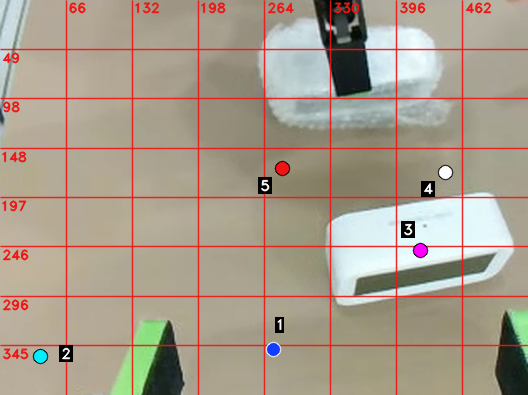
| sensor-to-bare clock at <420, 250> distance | 41.6 cm. |
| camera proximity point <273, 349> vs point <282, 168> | Point <273, 349>. |
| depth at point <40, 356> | 46.4 cm. |
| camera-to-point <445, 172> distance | 52.6 cm. |
